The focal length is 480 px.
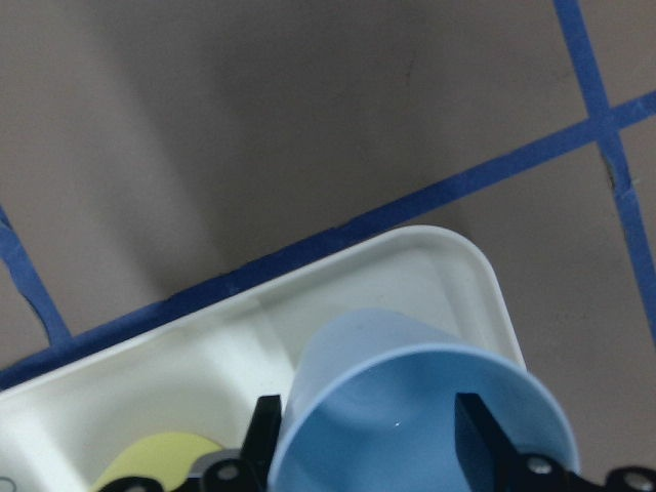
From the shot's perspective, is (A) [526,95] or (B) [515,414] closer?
(B) [515,414]

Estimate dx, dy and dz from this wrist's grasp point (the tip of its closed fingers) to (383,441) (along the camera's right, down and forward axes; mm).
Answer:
(9, 21, 34)

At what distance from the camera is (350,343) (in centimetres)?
17.6

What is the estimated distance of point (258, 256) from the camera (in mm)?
194

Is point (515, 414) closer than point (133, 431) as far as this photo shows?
Yes

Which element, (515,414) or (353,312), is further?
(353,312)

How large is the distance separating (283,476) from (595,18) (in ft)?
0.678

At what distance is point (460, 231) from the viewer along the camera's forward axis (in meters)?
0.202

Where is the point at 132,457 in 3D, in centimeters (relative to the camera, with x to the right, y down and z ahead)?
(-8.3, 8.8, 19.8)

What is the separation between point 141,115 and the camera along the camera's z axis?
0.181 meters

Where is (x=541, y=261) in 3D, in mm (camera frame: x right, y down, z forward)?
(92, 6, 207)

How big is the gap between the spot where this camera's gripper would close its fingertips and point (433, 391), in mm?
44

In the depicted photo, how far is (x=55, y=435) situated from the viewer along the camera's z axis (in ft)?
0.642

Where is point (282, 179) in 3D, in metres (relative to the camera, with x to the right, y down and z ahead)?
(-0.019, -0.027, 0.190)

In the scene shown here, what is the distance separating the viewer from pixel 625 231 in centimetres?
20.9

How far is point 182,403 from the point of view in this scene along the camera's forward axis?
19.9 cm

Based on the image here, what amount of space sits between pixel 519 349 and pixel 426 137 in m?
0.098

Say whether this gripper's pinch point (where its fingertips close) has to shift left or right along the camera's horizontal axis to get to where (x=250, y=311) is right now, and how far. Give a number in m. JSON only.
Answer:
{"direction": "left", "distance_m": 0.045}

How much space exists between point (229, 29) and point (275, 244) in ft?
0.275

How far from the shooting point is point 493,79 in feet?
0.630

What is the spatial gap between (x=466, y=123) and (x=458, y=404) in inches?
4.35

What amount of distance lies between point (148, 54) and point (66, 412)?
0.147m

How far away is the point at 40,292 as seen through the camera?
7.40 inches

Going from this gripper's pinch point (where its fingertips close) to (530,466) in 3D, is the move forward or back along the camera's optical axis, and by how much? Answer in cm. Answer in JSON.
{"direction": "back", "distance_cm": 5.2}
